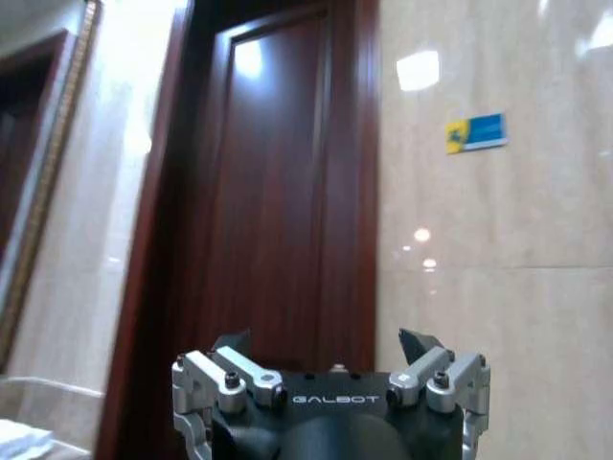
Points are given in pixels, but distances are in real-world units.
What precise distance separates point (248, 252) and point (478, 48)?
29.32 inches

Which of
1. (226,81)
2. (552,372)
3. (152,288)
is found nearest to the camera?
(552,372)

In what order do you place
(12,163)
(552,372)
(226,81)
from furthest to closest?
(12,163), (226,81), (552,372)

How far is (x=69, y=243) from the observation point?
3.874 ft

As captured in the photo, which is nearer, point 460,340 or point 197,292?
point 460,340

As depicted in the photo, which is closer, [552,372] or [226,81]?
[552,372]

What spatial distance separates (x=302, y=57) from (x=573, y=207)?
2.743ft

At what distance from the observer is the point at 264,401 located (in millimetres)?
120

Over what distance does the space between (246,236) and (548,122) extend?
0.80 m

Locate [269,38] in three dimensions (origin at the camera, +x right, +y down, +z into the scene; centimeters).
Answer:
(-15.3, -54.9, 117.4)

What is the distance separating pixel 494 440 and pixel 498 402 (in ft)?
0.16

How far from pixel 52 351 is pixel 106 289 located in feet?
0.86

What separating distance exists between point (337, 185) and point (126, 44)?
1.11 meters

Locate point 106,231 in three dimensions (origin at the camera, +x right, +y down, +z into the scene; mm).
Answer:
(-732, -5, 1116)

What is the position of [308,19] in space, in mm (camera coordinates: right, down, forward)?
(-5, -575, 1121)

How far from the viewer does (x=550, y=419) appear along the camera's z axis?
1.709 feet

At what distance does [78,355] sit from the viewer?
3.327 ft

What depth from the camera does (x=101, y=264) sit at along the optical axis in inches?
42.73

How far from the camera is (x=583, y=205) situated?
585 mm

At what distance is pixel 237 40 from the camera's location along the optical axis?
124.5 centimetres

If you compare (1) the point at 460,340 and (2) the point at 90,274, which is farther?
(2) the point at 90,274

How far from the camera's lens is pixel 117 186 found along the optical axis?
1.15 meters

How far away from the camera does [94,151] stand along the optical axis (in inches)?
49.49
